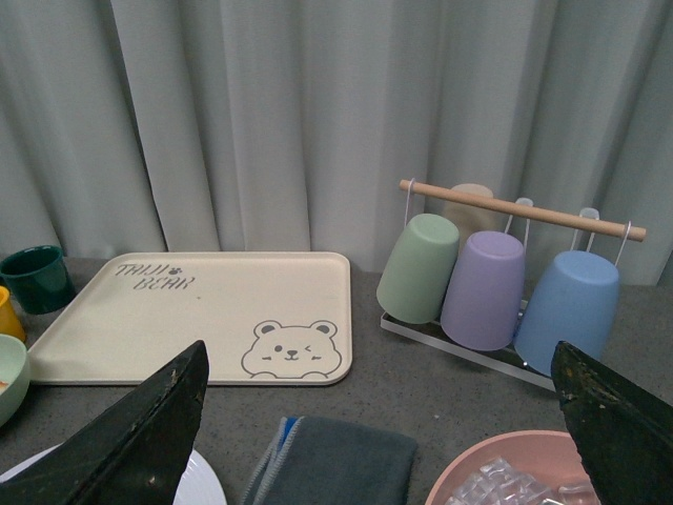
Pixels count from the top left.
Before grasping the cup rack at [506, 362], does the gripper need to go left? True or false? False.
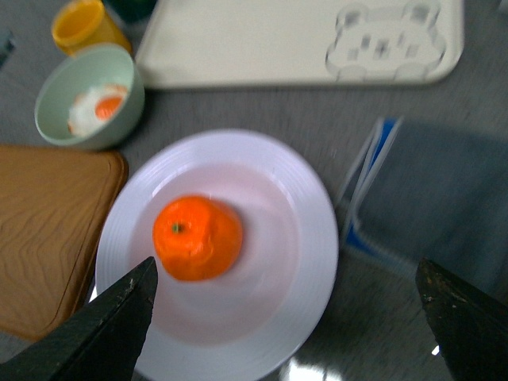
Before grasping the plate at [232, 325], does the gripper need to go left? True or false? True.
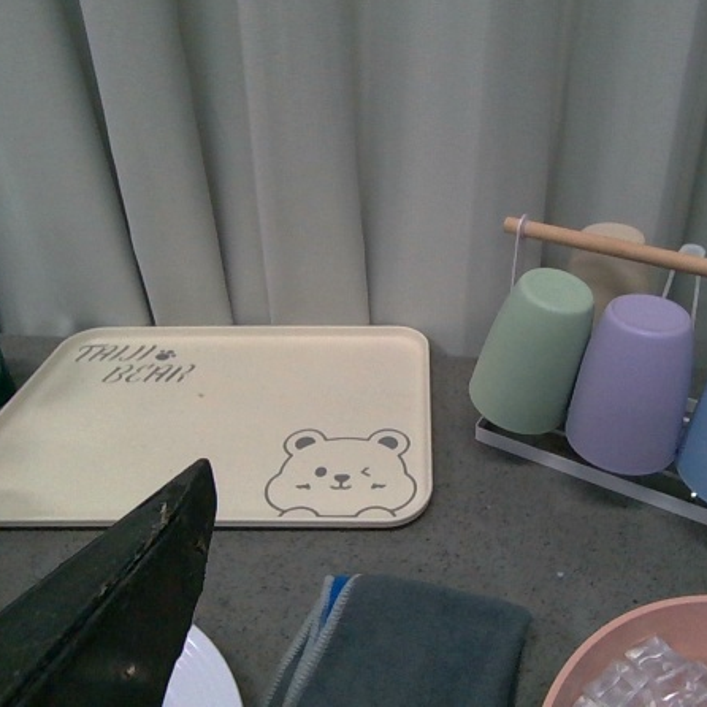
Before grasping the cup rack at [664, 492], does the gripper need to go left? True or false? False.
